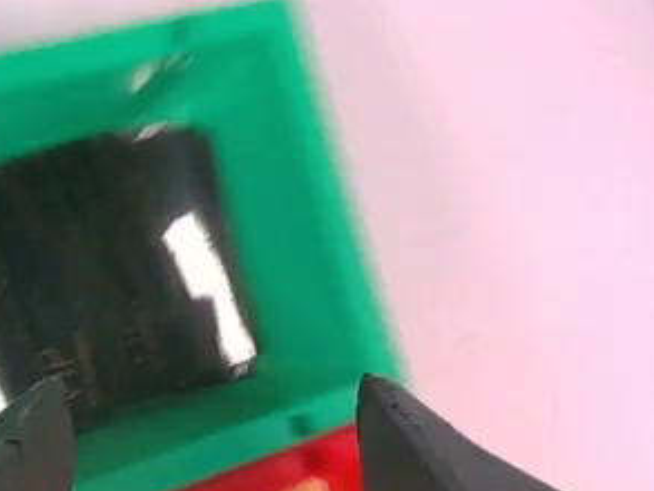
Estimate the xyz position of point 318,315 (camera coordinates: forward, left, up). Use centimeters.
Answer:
(28.1, 0.3, -2.3)

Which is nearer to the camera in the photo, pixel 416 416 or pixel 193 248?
pixel 416 416

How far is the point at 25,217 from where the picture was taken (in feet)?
0.911

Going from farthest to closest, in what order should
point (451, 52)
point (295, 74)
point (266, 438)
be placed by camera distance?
point (451, 52) > point (295, 74) > point (266, 438)

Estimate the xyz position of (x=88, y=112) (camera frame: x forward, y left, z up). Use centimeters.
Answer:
(26.8, 7.5, 4.1)

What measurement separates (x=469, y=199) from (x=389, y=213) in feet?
0.132

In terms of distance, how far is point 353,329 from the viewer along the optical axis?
0.270m

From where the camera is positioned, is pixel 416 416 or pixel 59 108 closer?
pixel 416 416

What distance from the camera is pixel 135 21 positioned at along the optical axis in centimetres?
32.1

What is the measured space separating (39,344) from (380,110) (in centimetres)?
17.0

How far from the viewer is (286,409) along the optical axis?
247mm

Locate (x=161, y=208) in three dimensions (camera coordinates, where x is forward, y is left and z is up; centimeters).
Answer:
(29.9, 5.8, 1.3)

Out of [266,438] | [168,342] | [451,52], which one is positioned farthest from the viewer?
[451,52]

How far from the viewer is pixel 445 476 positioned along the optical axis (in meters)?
0.099

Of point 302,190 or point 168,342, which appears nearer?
point 302,190

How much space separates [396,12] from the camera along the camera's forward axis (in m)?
0.374

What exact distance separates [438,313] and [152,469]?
0.562 ft

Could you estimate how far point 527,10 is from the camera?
0.405 metres

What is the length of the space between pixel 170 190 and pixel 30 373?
0.079m

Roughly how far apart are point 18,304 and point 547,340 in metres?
0.228

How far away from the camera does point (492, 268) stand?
0.380m

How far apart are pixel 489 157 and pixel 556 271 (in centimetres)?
5.9

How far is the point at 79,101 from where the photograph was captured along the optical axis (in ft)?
0.832
